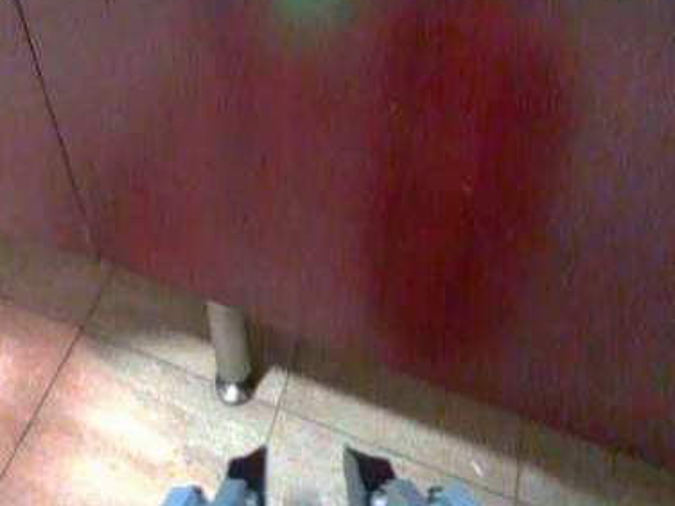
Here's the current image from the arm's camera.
Let me know the depth of the red-brown cabinet located at 453,115. Reply in plain English.
The photo places the red-brown cabinet located at 453,115 at a depth of 41.3 centimetres.
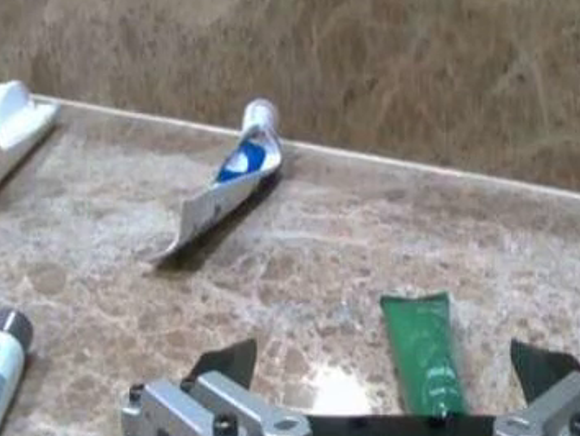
Let me know the depth of the flat green tube located at 420,353. Reply in plain English.
The photo places the flat green tube located at 420,353 at a depth of 24.9 centimetres.
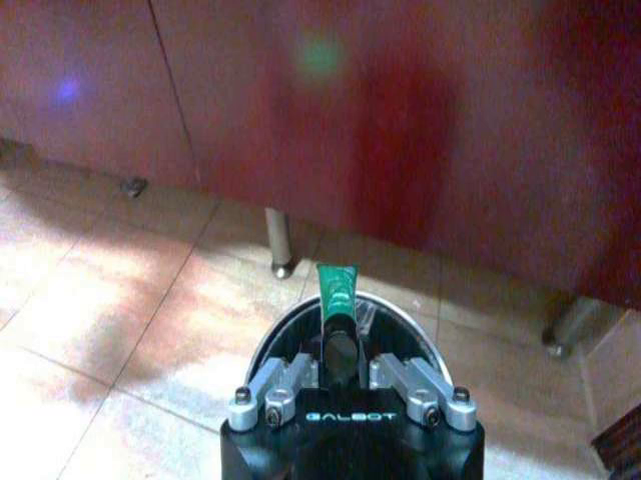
Let me know the depth of the point at 406,96. Reply in plain English.
The photo places the point at 406,96 at a depth of 43.3 centimetres.
